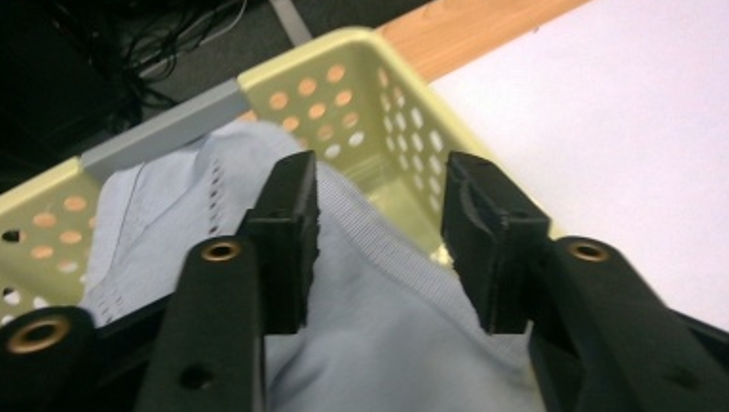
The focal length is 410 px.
range to the point at x=188, y=23 (cm) ... 154.9
range to the light blue cloth at x=378, y=325 (cm) ... 15.6
range to the point at x=435, y=38 (cm) ... 32.6
range to the point at x=697, y=6 (cm) ... 27.0
range to the point at x=686, y=175 (cm) ... 21.4
range to the point at x=156, y=173 (cm) ... 18.1
3D distance between the point at x=686, y=175 and the light blue cloth at x=378, y=325 (cm) ... 18.0
